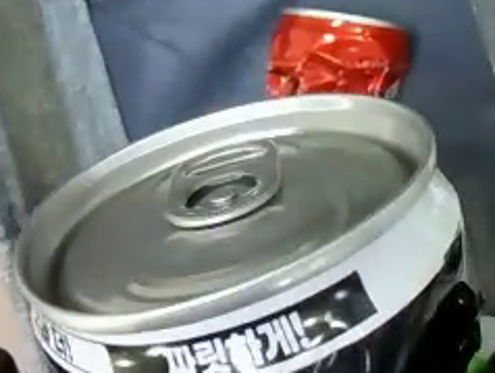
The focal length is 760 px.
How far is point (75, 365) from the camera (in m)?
0.10
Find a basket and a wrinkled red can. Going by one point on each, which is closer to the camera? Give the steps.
Basket: pixel (7, 19), depth: about 30.6 cm
Wrinkled red can: pixel (337, 53), depth: about 26.8 cm
Comparison: 26.8 < 30.6
Closer to the camera: wrinkled red can
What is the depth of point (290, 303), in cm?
9.4
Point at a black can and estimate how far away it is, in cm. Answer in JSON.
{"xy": [244, 355], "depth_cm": 9.2}
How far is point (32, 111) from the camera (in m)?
0.31
